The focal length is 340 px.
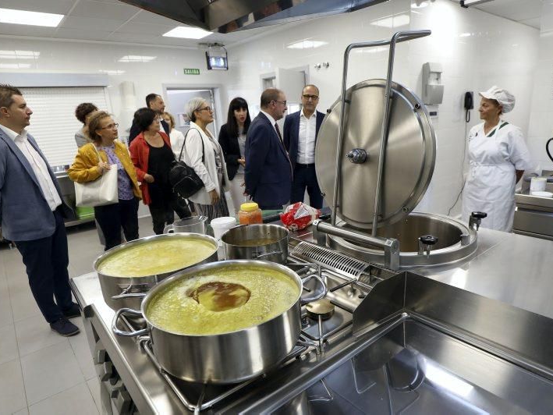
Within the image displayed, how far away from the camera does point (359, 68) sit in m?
3.95

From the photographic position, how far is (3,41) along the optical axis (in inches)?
183

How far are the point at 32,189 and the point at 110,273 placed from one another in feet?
5.42

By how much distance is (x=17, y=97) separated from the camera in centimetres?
216

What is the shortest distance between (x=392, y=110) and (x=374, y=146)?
121 millimetres

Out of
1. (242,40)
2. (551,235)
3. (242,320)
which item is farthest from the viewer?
(242,40)

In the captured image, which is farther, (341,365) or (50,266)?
(50,266)

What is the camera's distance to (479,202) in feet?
9.41

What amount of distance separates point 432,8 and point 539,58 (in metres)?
1.15

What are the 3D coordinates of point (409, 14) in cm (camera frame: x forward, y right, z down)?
(336, 132, -192)

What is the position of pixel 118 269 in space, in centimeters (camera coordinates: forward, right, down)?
(105, -49, 19)

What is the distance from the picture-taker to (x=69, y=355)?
7.42 ft

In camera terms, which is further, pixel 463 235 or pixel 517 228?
pixel 517 228

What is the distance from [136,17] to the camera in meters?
4.24

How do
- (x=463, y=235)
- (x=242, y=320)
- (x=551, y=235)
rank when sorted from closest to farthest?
(x=242, y=320)
(x=463, y=235)
(x=551, y=235)

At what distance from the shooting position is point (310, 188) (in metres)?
3.51

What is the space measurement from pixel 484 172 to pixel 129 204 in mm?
3042

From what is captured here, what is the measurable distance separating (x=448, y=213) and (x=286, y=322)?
442 centimetres

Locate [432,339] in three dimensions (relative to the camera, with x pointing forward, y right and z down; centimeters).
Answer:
(88, 41, 34)

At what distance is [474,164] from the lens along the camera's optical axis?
2901mm

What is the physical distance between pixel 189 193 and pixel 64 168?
3.42 metres

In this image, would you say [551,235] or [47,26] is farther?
[47,26]

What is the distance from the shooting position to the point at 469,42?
4.01 m
